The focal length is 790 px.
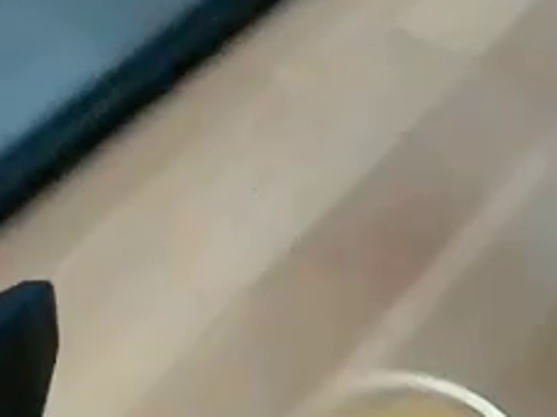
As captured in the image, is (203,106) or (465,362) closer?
(465,362)

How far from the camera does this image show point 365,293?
0.307 meters

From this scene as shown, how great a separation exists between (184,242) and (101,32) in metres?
1.401

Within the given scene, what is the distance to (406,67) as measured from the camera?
37.5cm

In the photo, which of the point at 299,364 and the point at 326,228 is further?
the point at 326,228

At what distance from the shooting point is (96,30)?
1.633 metres

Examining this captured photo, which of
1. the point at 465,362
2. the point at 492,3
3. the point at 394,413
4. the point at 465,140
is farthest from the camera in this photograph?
the point at 492,3

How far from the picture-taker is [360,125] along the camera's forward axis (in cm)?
35.6

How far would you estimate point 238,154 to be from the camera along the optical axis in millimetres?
349

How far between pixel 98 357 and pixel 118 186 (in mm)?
80

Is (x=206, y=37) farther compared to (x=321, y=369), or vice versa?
(x=206, y=37)

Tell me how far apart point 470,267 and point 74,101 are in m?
0.184

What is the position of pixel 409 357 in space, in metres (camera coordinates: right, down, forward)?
(0.047, 0.054, 0.291)

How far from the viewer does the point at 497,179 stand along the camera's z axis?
33.5 centimetres

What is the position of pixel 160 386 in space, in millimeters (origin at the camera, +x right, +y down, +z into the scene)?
(-43, 65, 289)

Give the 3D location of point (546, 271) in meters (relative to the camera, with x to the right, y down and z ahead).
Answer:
(0.103, 0.024, 0.308)

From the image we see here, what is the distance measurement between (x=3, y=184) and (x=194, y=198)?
80 millimetres

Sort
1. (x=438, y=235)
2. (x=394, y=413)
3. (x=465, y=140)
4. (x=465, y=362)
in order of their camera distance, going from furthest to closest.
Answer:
(x=465, y=140) → (x=438, y=235) → (x=465, y=362) → (x=394, y=413)

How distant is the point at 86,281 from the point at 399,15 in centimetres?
20.4

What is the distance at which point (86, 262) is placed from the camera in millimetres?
322

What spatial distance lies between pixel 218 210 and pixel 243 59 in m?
0.090

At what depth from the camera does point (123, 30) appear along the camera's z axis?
1.627 meters

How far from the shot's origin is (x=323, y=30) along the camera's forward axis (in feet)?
1.289
